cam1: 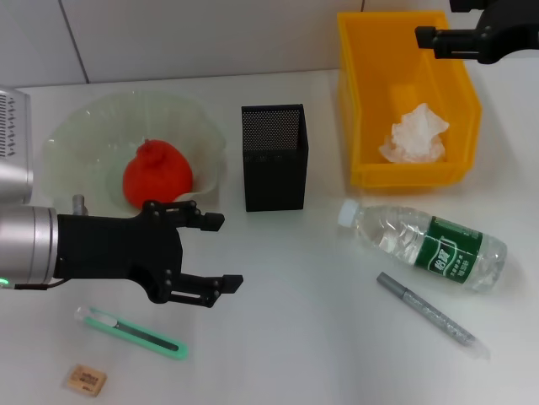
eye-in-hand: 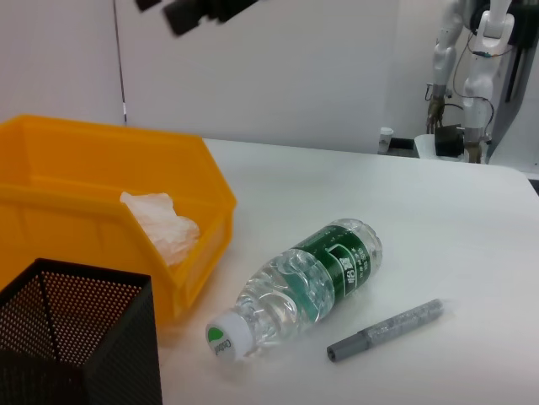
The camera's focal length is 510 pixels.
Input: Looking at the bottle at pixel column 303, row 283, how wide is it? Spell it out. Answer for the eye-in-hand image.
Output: six centimetres
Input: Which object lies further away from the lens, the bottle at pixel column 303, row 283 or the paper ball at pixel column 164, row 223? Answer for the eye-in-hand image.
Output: the paper ball
